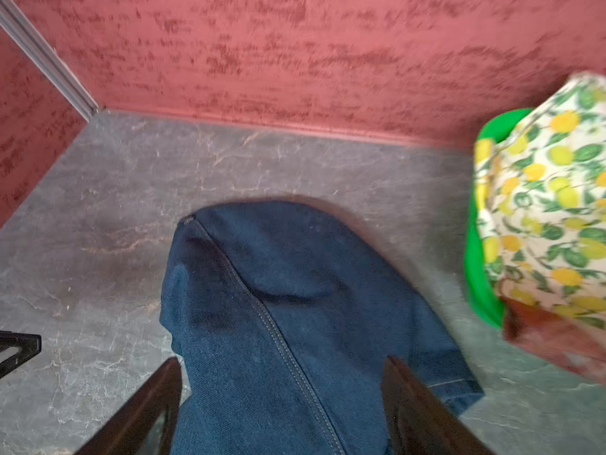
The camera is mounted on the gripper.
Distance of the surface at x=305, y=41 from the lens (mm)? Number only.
383
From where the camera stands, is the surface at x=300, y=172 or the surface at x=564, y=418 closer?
surface at x=564, y=418
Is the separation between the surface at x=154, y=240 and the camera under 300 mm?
No.
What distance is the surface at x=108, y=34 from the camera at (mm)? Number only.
453
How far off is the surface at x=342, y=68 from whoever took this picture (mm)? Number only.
406
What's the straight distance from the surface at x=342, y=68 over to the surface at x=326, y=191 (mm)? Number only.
174
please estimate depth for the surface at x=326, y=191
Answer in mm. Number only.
439
